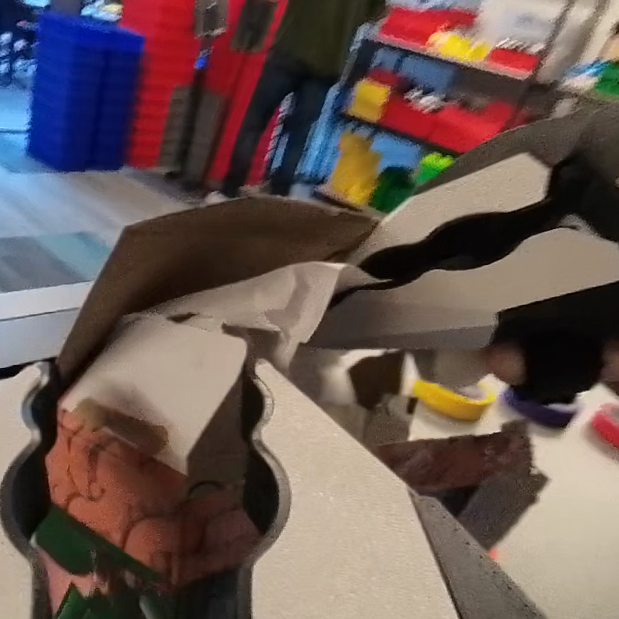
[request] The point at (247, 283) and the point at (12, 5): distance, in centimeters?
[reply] Straight line: 506 cm.
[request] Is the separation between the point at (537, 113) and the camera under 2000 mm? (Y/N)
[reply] N
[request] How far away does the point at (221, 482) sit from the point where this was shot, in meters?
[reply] It's roughly 0.14 m from the lens.
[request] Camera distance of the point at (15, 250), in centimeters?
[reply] Roughly 278 cm.
